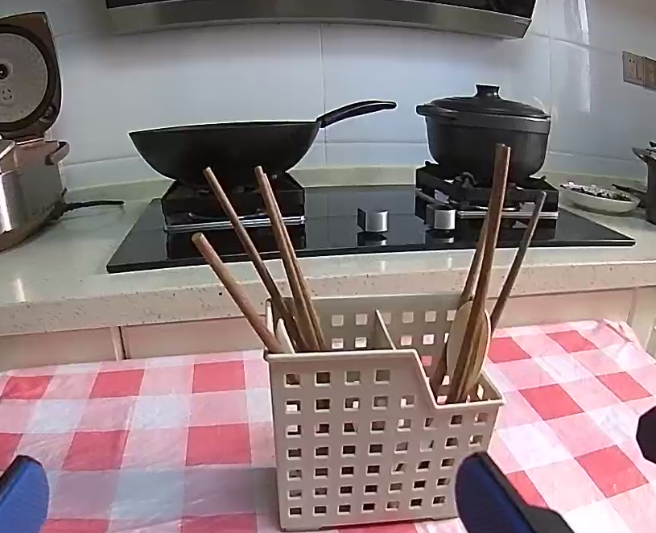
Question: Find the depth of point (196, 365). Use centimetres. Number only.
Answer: 53.9

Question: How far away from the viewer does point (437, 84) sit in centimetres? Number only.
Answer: 110.9

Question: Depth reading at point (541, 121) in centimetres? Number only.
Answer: 76.8

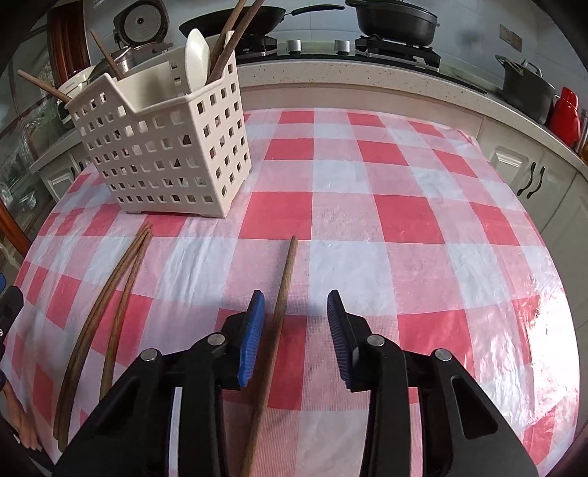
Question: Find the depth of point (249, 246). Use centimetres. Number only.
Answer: 16.8

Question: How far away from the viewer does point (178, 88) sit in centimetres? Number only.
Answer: 16.0

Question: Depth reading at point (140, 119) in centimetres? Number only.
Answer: 11.3

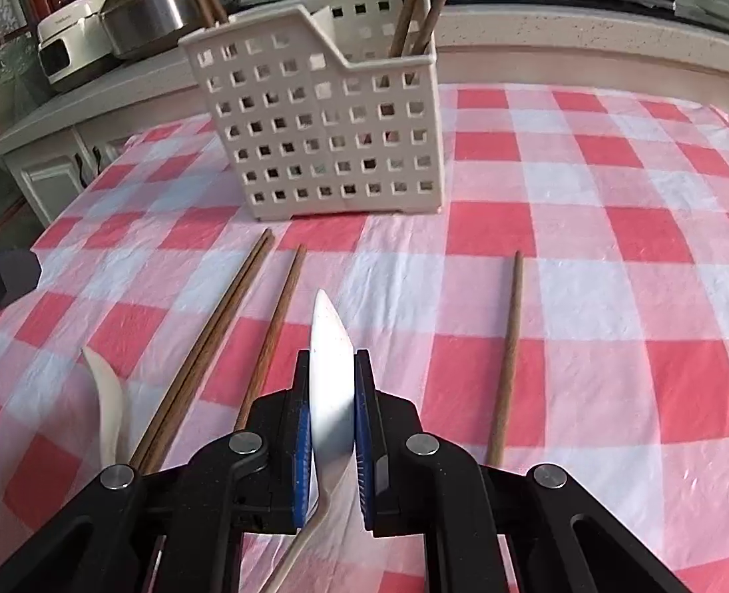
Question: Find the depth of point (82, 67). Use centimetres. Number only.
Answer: 70.9

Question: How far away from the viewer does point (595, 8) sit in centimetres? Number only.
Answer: 36.2

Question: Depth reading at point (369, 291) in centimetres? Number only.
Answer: 23.3

